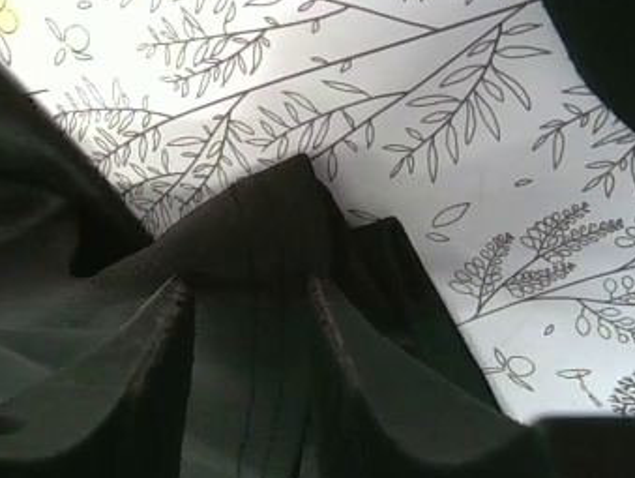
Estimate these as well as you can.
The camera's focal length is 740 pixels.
In this photo, does the spot at (x=392, y=398) lie less than 20 cm from the point the shot was taken from?
=> yep
How far off is the spot at (x=287, y=51) from whoever took this picture? Use a full sentence.
=> The spot at (x=287, y=51) appears at a camera distance of 14.5 cm.
If I drew a straight line from the spot at (x=287, y=51) to the spot at (x=486, y=214), how long would it be? Use a full sentence.
=> As the crow flies, the spot at (x=287, y=51) to the spot at (x=486, y=214) is 5.1 cm.
